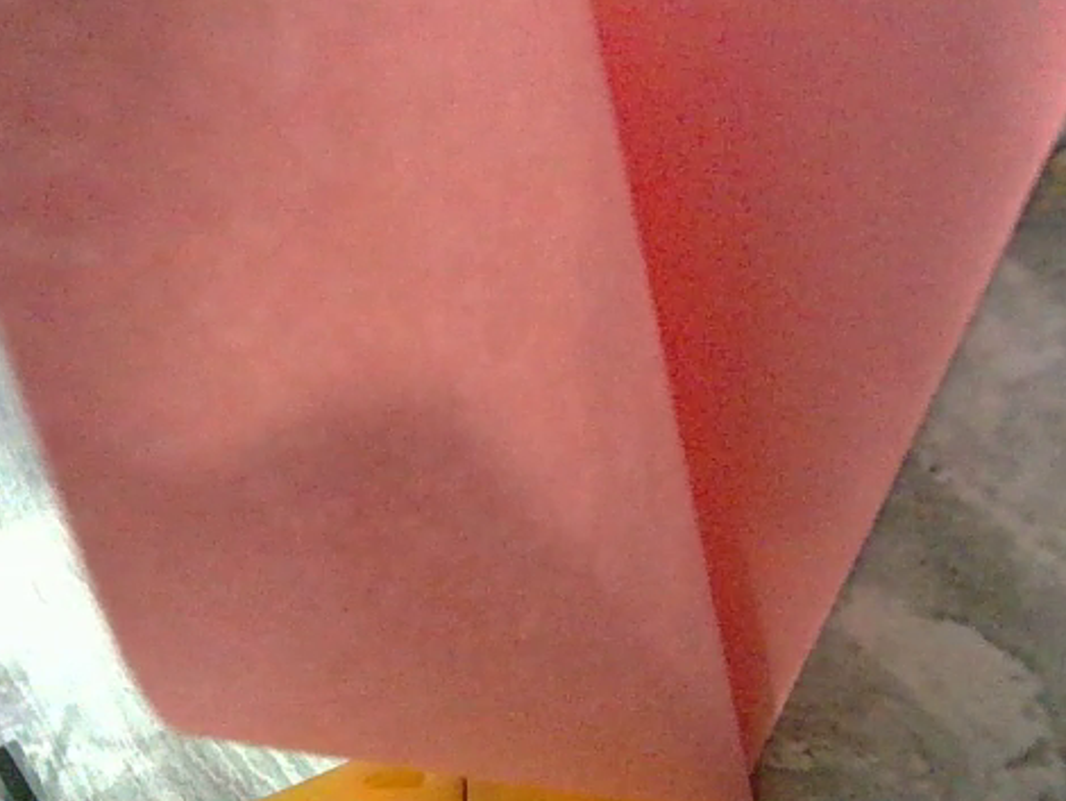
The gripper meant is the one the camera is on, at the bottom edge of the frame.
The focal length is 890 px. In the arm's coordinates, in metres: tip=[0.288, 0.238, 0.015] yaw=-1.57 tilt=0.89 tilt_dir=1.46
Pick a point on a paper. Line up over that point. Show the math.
Paper: at (416, 296)
Spot straight below the gripper: (497, 752)
Offset right in the picture ≈ 0.016 m (measured parallel to the ground, though from here the point appears left of the landing spot)
Offset up in the picture ≈ 0.054 m
Picture right, in the arm's axes = (cos(yaw), sin(yaw)) = (cos(-1.57), sin(-1.57)) = (0.001, -1.000)
Picture up, in the arm's axes = (-sin(yaw), cos(yaw)) = (1.000, 0.001)
Move = offset right × picture right + offset up × picture up = 0.016 × (0.001, -1.000) + 0.054 × (1.000, 0.001) = (0.054, -0.016) m
Target = tip + move = (0.288, 0.238) + (0.054, -0.016) = (0.342, 0.222) m
Distance to move = √(0.054² + (-0.016)²) = 0.056 m
Lined up before moving (within 0.02 m)? 0.056 ≥ 0.02, so no
